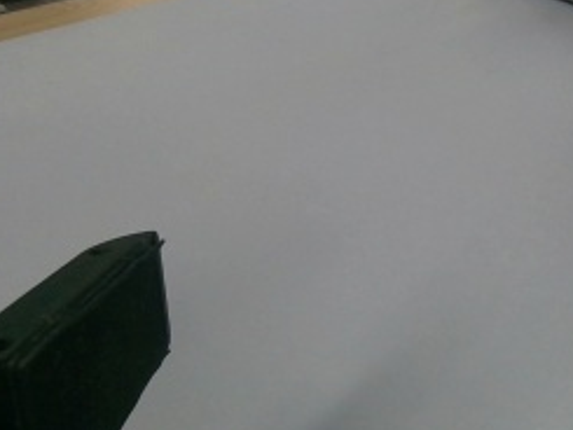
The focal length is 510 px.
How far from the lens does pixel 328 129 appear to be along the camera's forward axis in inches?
10.38

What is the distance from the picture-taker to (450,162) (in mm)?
241

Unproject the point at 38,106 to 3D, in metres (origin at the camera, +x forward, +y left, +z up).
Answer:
(0.286, 0.129, 0.057)

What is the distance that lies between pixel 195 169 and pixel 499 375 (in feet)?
0.519

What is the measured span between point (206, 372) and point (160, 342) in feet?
0.266

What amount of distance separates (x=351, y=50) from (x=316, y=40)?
0.084 ft

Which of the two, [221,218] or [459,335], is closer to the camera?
[459,335]

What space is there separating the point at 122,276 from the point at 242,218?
13.9 cm

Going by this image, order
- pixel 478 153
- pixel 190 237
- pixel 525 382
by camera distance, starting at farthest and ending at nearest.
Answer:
pixel 478 153
pixel 190 237
pixel 525 382

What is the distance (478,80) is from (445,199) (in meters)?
0.115

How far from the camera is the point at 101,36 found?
13.64 inches

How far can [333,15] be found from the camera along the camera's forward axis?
367mm

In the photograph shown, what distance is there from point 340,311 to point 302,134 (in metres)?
0.111

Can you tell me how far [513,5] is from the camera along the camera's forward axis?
377mm

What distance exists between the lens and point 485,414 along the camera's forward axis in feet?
0.493

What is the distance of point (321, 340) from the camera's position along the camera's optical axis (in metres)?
0.173

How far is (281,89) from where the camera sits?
0.964ft

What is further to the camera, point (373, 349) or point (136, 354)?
point (373, 349)

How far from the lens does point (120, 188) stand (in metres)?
0.235

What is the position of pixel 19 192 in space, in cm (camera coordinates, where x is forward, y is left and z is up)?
(23.6, 11.4, 1.0)

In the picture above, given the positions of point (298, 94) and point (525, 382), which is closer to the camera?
point (525, 382)

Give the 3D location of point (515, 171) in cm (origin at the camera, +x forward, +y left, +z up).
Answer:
(23.4, -11.1, 2.1)

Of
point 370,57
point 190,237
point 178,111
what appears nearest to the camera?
point 190,237
